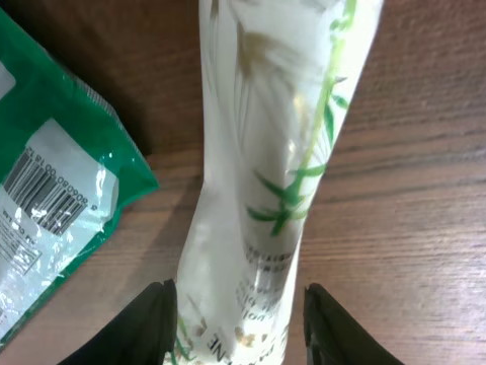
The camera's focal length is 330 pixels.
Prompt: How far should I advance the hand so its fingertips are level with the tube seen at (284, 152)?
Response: 8 millimetres

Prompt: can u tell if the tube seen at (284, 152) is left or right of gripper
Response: right

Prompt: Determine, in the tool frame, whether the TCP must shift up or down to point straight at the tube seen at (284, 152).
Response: up

